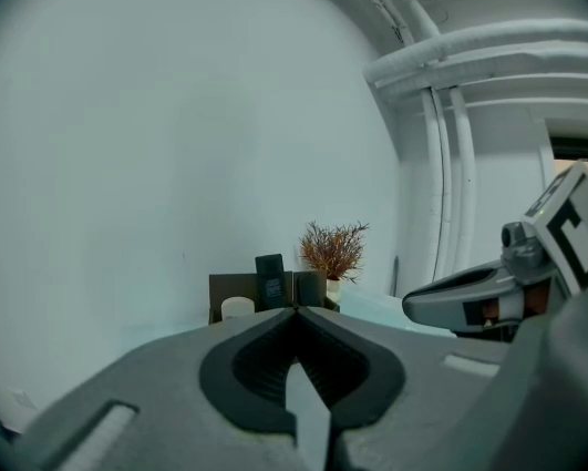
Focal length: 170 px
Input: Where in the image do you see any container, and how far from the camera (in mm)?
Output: column 231, row 289, 285 mm
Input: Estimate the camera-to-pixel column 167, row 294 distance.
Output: 354 mm
